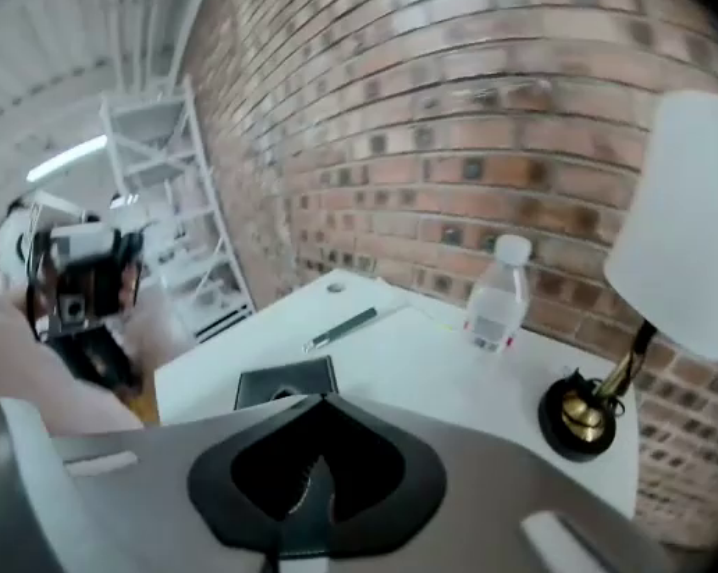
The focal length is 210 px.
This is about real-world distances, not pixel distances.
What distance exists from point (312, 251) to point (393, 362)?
0.54 metres

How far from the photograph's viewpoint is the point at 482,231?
372mm

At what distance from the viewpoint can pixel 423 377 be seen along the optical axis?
1.057 feet

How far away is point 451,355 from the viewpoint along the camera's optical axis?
0.35 m

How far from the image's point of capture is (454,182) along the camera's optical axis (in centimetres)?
36.5

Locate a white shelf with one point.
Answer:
[177, 207]

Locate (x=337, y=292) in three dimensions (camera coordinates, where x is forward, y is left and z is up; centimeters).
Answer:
(57.5, 5.9, -1.7)

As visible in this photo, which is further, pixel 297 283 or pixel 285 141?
pixel 297 283

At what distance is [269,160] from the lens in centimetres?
70.5

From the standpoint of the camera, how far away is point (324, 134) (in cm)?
49.5

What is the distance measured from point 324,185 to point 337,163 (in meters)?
0.09

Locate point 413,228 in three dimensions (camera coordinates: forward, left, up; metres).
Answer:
(0.467, -0.125, 0.130)

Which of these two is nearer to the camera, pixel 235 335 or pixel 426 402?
pixel 426 402

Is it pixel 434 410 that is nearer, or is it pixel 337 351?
pixel 434 410

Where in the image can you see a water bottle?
[497,296]

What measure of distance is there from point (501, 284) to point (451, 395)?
187mm

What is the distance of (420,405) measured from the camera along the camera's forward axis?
0.921 ft

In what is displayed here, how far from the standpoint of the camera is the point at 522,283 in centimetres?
19.0

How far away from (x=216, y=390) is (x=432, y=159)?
0.60 meters
